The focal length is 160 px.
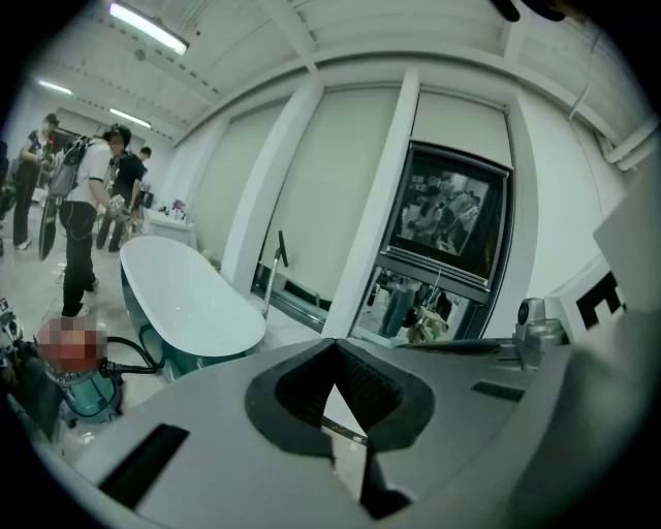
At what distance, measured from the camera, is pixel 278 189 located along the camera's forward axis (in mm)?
1189

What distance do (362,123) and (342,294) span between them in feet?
4.208

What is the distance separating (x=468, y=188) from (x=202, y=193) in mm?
3052

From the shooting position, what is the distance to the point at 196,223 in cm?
177.6

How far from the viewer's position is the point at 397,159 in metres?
0.660

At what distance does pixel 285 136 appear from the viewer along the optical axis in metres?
1.042

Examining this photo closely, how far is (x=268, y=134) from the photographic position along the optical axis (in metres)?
1.401

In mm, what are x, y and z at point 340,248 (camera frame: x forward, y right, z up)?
(964, 51, 89)

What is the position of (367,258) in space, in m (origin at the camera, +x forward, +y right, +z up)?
(0.677, 0.154, 0.017)

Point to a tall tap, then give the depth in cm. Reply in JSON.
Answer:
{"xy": [272, 279], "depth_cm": 94.5}

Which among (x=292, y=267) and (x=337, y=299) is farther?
(x=292, y=267)

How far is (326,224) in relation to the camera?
1.017 metres

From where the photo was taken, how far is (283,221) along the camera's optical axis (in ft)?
3.851

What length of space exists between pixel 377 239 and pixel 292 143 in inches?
44.94

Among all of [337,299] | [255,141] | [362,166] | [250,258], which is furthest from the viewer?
[255,141]

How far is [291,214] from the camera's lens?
114.6 centimetres

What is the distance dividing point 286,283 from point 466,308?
1653mm

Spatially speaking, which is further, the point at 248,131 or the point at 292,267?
the point at 248,131
